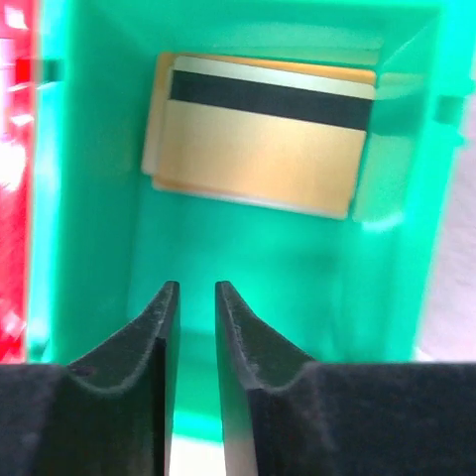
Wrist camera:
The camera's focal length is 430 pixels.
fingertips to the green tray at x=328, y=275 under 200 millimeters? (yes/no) yes
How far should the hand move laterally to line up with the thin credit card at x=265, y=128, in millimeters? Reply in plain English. Lining my fingers up with the thin credit card at x=265, y=128 takes a sideways move of 29 millimeters right.
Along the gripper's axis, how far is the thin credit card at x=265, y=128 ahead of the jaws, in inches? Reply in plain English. The fingertips would come level with the thin credit card at x=265, y=128 after a forward move of 2.9 inches.
